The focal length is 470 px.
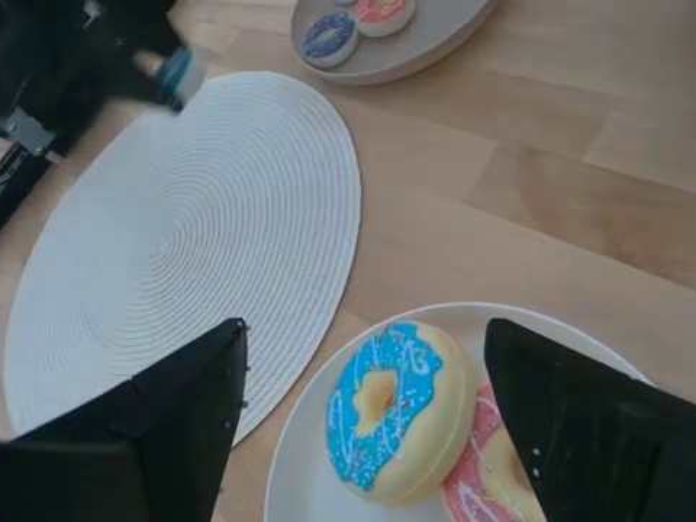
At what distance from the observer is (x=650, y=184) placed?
0.247m

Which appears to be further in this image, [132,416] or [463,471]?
[463,471]

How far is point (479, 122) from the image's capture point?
31.0 centimetres

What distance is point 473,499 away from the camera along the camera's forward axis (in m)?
0.193

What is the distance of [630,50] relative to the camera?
0.933ft

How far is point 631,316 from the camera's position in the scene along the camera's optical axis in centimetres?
22.5

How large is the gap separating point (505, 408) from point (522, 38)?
0.985 feet

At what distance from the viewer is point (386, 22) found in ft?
1.191

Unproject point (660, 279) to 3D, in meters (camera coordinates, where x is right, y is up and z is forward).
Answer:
(0.149, -0.009, 0.227)

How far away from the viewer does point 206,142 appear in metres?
0.428

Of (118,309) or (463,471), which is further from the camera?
(118,309)

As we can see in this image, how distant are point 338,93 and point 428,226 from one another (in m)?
0.155

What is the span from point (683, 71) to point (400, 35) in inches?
7.67

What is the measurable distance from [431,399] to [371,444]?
0.110 ft

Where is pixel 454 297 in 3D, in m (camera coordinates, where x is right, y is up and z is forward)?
(0.060, -0.021, 0.267)

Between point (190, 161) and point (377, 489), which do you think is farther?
point (190, 161)

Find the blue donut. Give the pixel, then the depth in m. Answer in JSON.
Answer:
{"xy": [386, 406], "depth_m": 0.218}

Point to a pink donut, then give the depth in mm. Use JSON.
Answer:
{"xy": [487, 471], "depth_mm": 198}

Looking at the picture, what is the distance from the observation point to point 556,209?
0.263 m
